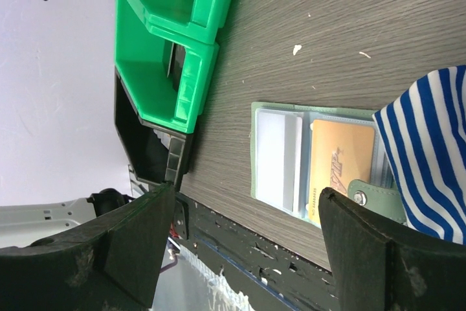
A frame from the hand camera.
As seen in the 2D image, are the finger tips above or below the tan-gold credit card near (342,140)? below
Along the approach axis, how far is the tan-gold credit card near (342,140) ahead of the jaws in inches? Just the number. 2.2
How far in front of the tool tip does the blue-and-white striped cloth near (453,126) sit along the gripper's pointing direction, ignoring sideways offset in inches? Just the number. 0.4
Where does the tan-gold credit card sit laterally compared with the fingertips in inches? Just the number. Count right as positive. 2.7
